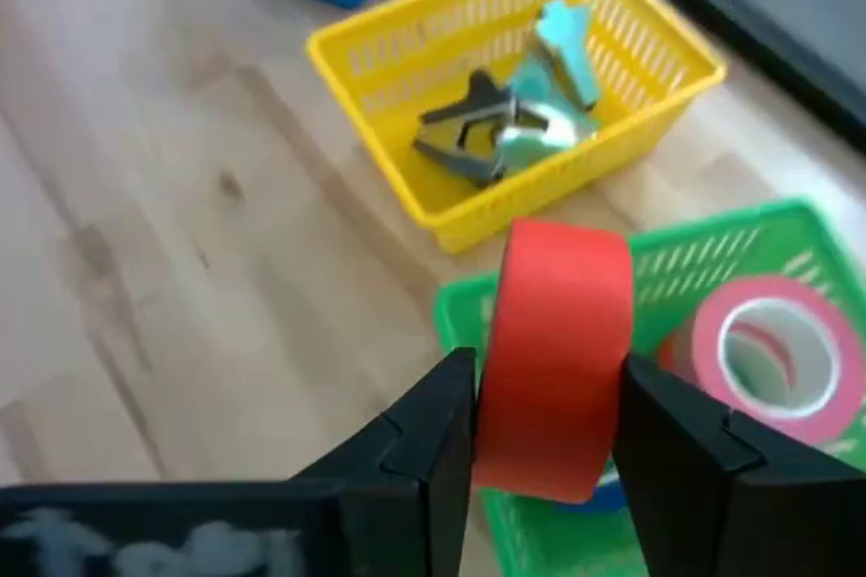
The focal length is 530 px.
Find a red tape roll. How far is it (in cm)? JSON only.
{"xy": [564, 298], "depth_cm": 10.1}
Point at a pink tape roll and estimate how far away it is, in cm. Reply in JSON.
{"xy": [804, 399], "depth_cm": 17.2}
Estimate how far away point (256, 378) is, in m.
0.224
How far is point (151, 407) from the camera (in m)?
0.218
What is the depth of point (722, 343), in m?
0.172
